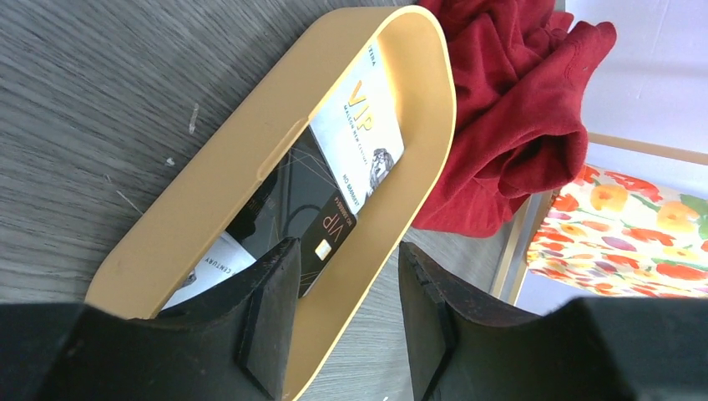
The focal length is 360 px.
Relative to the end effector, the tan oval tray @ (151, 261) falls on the left.
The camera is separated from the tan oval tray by eleven centimetres.
